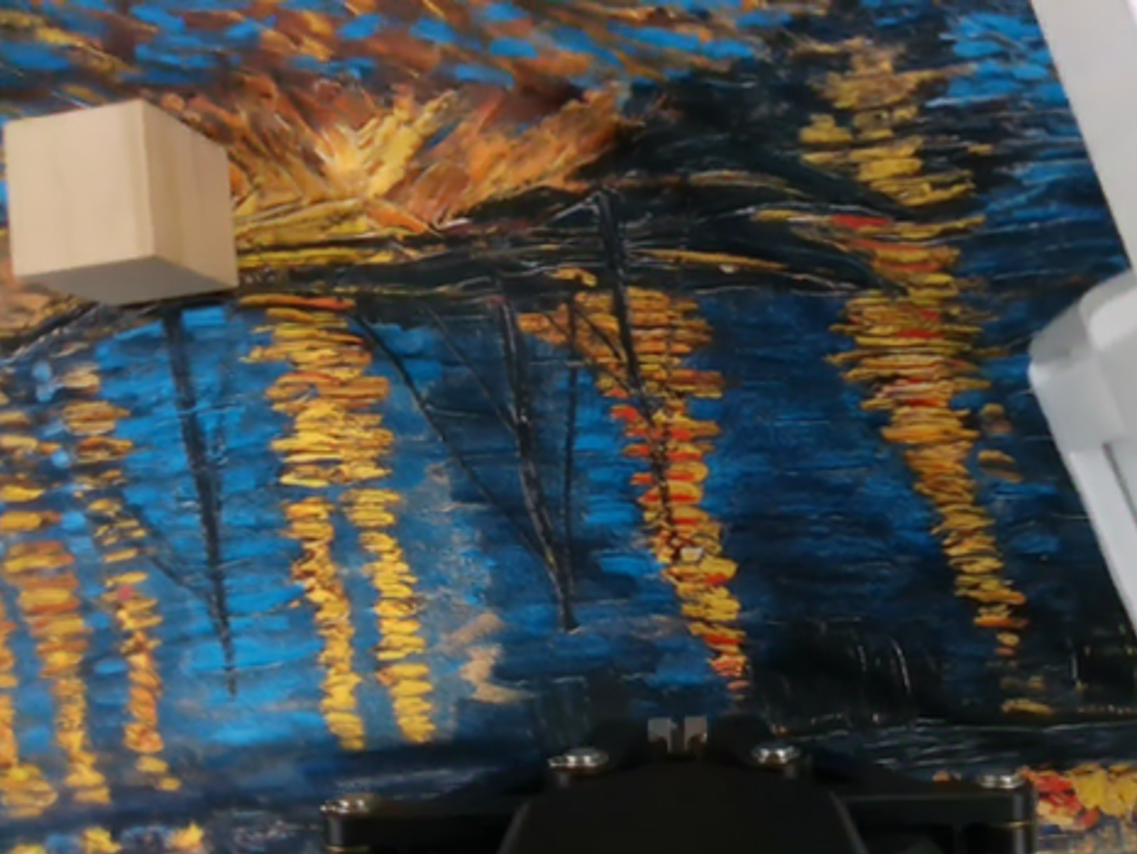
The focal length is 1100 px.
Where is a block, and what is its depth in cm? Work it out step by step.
Position in the image: (116, 172)
Opposite edges: (111, 105), (127, 303)
Span in pixels = sqrt((127 - 111)^2 + (303 - 105)^2) = 199 px
Real span: about 8.1 cm
Depth = focal length * real span / span in pixels = 1100 * 8.1 / 199 = 44.8 cm
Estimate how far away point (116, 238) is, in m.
0.418
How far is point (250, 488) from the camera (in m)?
0.467
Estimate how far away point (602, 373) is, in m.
0.452
